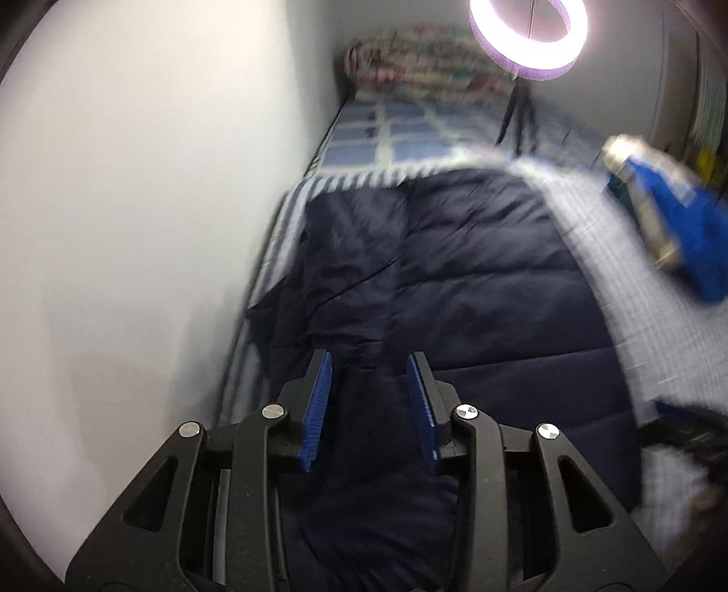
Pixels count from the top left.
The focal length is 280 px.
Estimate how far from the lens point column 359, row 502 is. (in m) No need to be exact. Around 0.14m.
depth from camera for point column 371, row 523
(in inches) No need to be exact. Depth: 5in.
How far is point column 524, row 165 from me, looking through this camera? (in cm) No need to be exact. Point column 524, row 165 sits about 45cm away.
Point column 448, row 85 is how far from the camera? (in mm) Roughly 740mm.
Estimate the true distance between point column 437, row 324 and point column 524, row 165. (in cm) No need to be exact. Approximately 44cm.
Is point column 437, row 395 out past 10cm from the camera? No.
